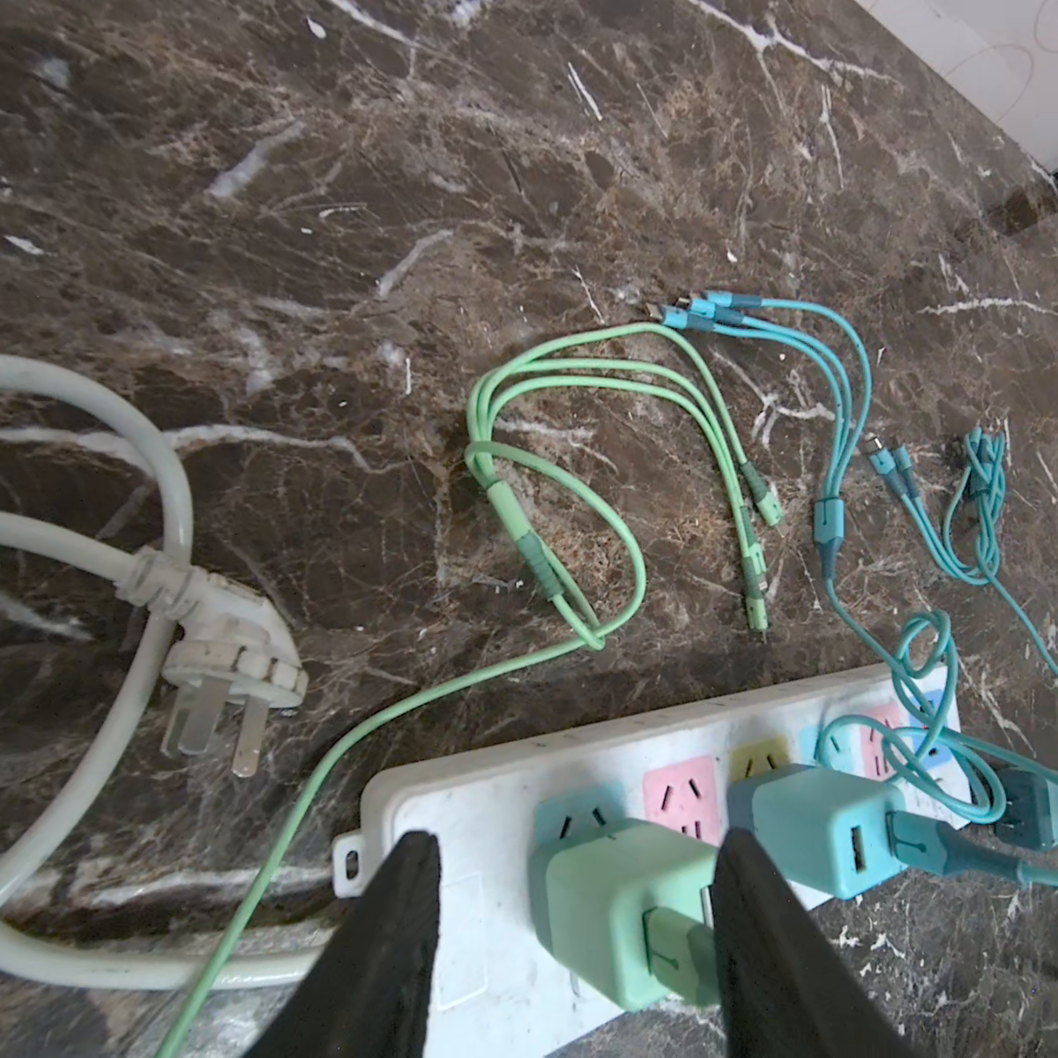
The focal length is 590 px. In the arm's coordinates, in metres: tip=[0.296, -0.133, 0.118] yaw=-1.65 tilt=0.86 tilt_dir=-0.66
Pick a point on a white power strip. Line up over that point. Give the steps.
White power strip: at (508, 1004)
Where the gripper would land: (415, 783)
Gap right in the image ≈ 0.030 m
Gap up in the image ≈ -0.058 m
Image right, in the arm's axes = (cos(yaw), sin(yaw)) = (cos(-1.65), sin(-1.65)) = (-0.079, -0.997)
Image up, in the arm's axes = (-sin(yaw), cos(yaw)) = (0.997, -0.079)
Move = gap right * image right + gap up * image up = 0.030 * (-0.079, -0.997) + (-0.058) * (0.997, -0.079) = (-0.060, -0.025) m
Goal = tip + move = (0.296, -0.133) + (-0.060, -0.025) = (0.236, -0.158) m
Length of the move = sqrt((-0.060)^2 + (-0.025)^2) = 0.065 m
Already lined up (within 0.02 m)? 0.065 >= 0.02, so no
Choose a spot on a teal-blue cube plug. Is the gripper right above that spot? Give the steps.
Teal-blue cube plug: at (814, 813)
Where the gripper would land: (415, 783)
Gap right in the image ≈ 0.117 m
Gap up in the image ≈ -0.014 m
Image right, in the arm's axes = (cos(yaw), sin(yaw)) = (cos(-1.65), sin(-1.65)) = (-0.079, -0.997)
Image up, in the arm's axes = (-sin(yaw), cos(yaw)) = (0.997, -0.079)
Move = gap right * image right + gap up * image up = 0.117 * (-0.079, -0.997) + (-0.014) * (0.997, -0.079) = (-0.023, -0.116) m
Goal = tip + move = (0.296, -0.133) + (-0.023, -0.116) = (0.273, -0.249) m
Length of the move = sqrt((-0.023)^2 + (-0.116)^2) = 0.118 m
Lined up (within 0.02 m)? 0.118 >= 0.02, so no
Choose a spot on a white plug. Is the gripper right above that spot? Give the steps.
White plug: at (232, 659)
Where the gripper would land: (415, 783)
Gap right in the image ≈ -0.048 m
Gap up in the image ≈ 0.030 m
Image right, in the arm's axes = (cos(yaw), sin(yaw)) = (cos(-1.65), sin(-1.65)) = (-0.079, -0.997)
Image up, in the arm's axes = (-sin(yaw), cos(yaw)) = (0.997, -0.079)
Move = gap right * image right + gap up * image up = -0.048 * (-0.079, -0.997) + 0.030 * (0.997, -0.079) = (0.034, 0.045) m
Goal = tip + move = (0.296, -0.133) + (0.034, 0.045) = (0.330, -0.088) m
Length of the move = sqrt(0.034^2 + 0.045^2) = 0.056 m
Lined up (within 0.02 m)? 0.056 >= 0.02, so no
